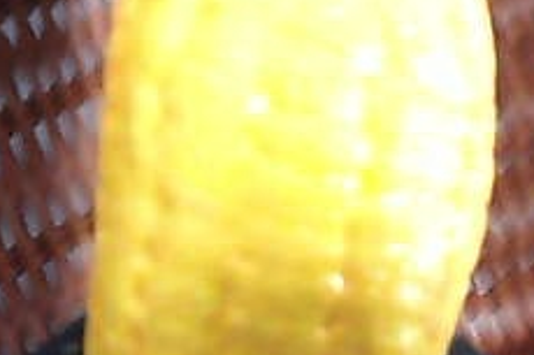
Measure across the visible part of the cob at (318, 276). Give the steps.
Real span ≈ 4.3 cm
Opposite edges: (93, 260), (470, 287)
Apparent span = √((470 - 93)² + (287 - 260)²) = 378 px
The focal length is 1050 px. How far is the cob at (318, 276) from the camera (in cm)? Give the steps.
Depth = focal length × real span / apparent span = 1050 × 4.3 / 378 = 11.9 cm
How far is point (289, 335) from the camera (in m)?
0.113
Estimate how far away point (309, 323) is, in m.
0.113
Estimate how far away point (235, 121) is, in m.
0.109
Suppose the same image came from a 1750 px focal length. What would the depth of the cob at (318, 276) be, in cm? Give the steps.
Depth = focal length × real span / apparent span = 1750 × 4.3 / 378 = 19.9 cm
